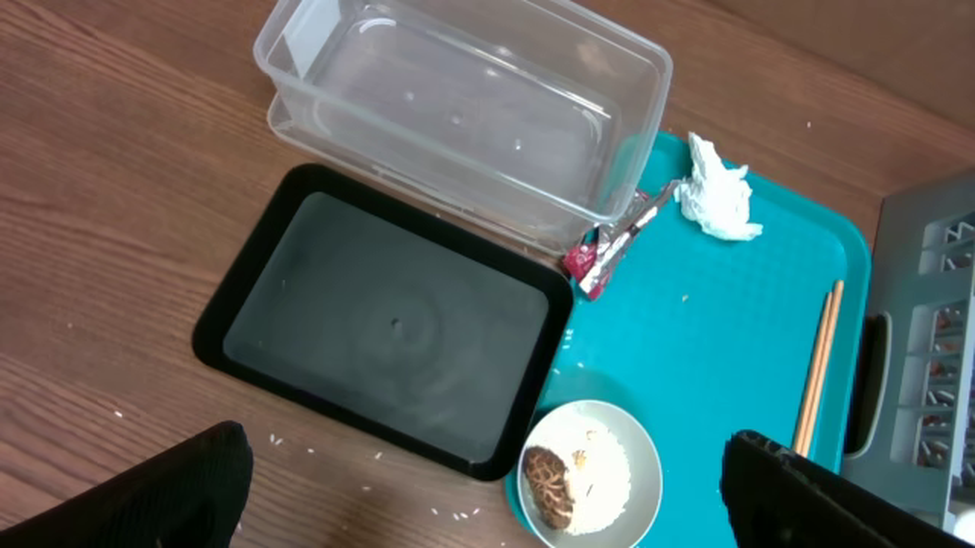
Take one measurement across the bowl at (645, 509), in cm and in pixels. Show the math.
True span ≈ 12.2 cm
Edge pixels: (518, 474), (661, 474)
Span in pixels = 661 - 518 = 143 px
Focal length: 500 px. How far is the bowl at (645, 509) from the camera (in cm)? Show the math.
Distance = focal length × true span / span in pixels = 500 × 12.2 / 143 = 42.7 cm
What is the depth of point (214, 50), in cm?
46.3
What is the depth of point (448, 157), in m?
0.381
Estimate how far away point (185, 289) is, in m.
0.408
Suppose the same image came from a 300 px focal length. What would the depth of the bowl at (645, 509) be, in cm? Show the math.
Distance = focal length × true span / span in pixels = 300 × 12.2 / 143 = 25.6 cm
